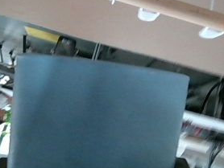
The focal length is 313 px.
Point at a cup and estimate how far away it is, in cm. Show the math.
Location: (93, 140)
Opposite edges: (9, 151), (173, 164)
Apparent span = √((173 - 9)² + (164 - 151)²) = 165 px
Physical span ≈ 6.6 cm
Distance from the camera = focal length · physical span / apparent span = 313 · 6.6 / 165 = 12.5 cm
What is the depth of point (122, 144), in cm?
11.8
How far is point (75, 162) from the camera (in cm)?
11.6
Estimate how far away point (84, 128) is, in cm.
11.6
